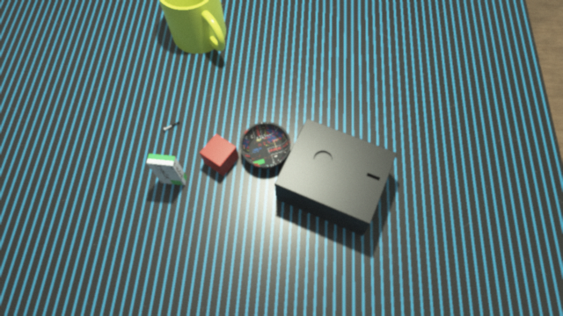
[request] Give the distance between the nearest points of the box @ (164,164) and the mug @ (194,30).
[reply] 6.8 inches.
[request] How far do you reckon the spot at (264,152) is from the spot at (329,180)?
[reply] 4.2 inches.
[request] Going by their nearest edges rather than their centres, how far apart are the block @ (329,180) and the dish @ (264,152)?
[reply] 0.3 inches.
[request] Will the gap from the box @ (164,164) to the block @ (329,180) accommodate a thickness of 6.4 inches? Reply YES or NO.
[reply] NO.
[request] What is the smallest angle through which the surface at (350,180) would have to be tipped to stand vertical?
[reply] 90°.
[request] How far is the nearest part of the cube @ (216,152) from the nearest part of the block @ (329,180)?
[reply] 2.6 inches.
